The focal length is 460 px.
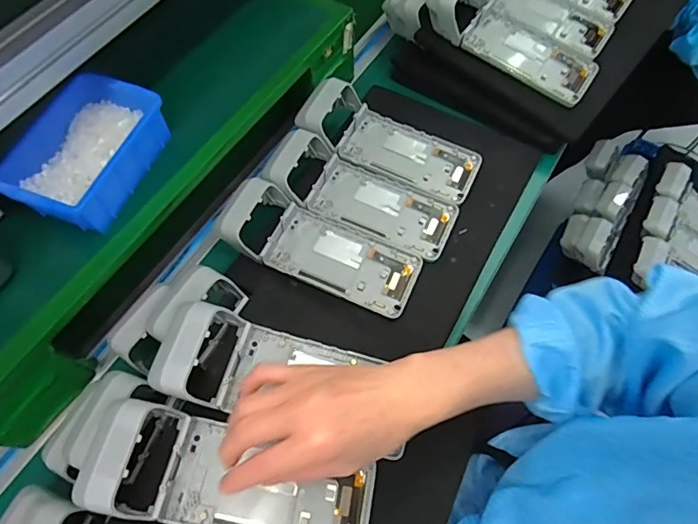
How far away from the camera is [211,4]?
58.4 centimetres

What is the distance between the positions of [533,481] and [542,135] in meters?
0.403

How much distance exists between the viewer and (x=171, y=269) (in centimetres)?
53.5

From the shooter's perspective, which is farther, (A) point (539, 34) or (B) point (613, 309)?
(A) point (539, 34)

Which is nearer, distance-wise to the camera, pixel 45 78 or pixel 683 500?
pixel 683 500

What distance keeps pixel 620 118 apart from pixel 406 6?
76.4 centimetres

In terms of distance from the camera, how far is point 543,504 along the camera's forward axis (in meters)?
0.332

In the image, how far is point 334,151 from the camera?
1.845ft

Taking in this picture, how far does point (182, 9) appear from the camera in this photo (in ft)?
1.875

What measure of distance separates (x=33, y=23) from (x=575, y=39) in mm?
596

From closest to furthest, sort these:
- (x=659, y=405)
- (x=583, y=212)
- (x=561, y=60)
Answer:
1. (x=659, y=405)
2. (x=561, y=60)
3. (x=583, y=212)

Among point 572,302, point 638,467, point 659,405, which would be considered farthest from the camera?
point 572,302

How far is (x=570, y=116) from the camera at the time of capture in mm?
562

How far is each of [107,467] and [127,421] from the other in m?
0.034

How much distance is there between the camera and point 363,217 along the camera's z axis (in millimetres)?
542

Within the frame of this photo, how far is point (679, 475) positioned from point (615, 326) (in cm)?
14.2

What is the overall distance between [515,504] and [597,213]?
63.9cm

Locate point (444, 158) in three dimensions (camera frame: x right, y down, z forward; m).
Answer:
(0.118, -0.128, 0.574)

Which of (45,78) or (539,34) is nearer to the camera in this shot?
(45,78)

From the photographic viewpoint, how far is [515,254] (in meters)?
1.322

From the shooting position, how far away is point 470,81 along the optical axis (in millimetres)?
602

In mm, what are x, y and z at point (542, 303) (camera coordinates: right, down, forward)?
(172, 37, 411)

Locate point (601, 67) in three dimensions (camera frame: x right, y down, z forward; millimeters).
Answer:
(313, -241, 574)
